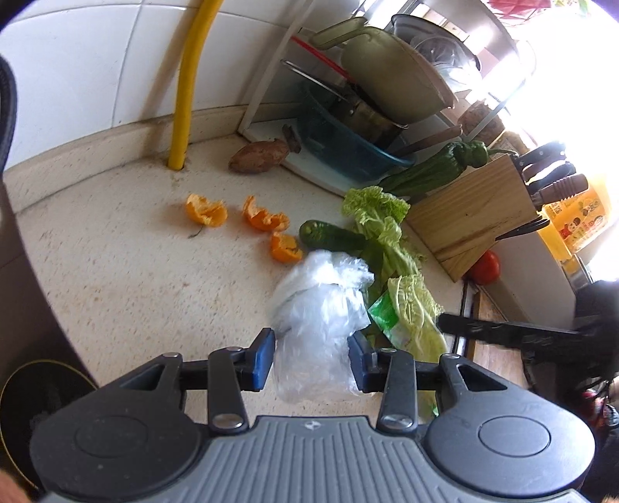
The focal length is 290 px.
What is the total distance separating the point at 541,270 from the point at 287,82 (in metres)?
0.590

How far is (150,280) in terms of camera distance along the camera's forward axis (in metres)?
0.208

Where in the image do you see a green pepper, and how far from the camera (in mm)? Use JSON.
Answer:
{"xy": [437, 166], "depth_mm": 399}

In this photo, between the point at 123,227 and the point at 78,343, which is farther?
the point at 123,227

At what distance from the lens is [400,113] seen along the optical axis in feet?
1.180

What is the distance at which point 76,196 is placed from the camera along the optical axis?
20.1cm

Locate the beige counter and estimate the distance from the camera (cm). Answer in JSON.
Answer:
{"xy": [116, 271], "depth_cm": 19.4}

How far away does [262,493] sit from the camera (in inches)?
1.55

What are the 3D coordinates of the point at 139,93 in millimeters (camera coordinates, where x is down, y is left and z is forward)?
(-168, 168, 205)

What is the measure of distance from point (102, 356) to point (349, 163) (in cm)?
39.0

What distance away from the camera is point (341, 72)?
1.049ft

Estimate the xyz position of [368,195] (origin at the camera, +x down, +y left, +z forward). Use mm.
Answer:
(-78, -62, 311)

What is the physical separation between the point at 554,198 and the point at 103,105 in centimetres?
57.1

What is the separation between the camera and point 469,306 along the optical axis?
1.471 feet

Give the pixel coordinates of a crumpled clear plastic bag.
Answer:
(323, 310)

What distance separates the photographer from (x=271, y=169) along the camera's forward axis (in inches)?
14.50

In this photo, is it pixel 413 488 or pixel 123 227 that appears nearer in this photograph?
pixel 413 488

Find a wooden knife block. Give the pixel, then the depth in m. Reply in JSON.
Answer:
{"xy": [471, 209], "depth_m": 0.407}

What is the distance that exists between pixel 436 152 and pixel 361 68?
0.192 m

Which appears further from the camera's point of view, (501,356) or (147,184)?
(501,356)

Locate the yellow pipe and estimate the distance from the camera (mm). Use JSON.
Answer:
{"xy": [186, 96], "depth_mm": 227}

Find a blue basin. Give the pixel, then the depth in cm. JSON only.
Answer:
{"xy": [344, 147], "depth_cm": 38.3}

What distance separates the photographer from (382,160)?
38.9 centimetres
